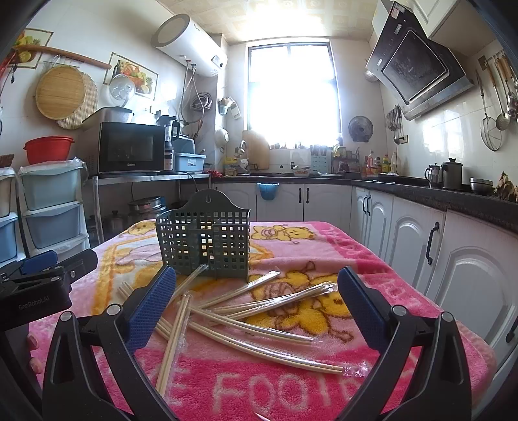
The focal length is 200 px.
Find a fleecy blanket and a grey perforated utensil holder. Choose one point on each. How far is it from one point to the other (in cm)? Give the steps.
Fleecy blanket: at (211, 376), depth: about 14.5 cm
Grey perforated utensil holder: at (209, 230), depth: about 33.7 cm
Offset across the image: about 13.9 cm
Depth offset = 33.7 - 14.5 = 19.2 cm
Distance = sqrt(offset across the image^2 + depth offset^2) = sqrt(13.9^2 + 19.2^2) = 23.7 cm
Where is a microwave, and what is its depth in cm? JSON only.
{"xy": [110, 148], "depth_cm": 73.8}
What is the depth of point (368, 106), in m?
1.779
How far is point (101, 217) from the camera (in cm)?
100.8
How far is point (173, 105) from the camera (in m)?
1.648
